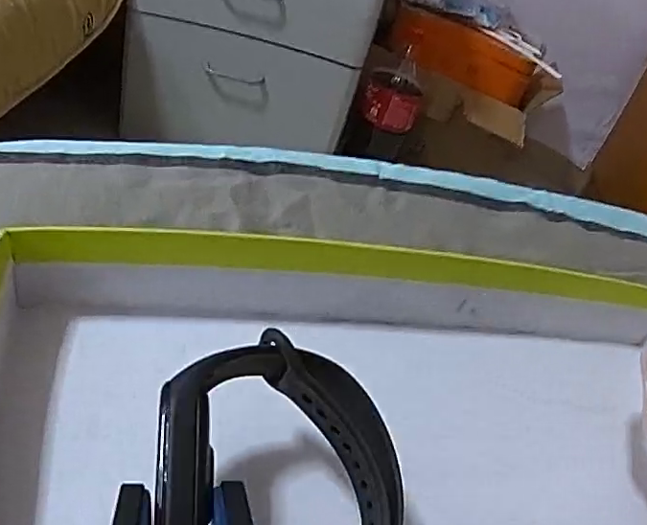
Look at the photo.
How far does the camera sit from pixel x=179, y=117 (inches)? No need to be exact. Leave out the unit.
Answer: 39
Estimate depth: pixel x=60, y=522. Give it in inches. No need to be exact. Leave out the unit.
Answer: 5
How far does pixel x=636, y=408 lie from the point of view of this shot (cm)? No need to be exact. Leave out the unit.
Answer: 23
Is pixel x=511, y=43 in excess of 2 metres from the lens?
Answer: No.
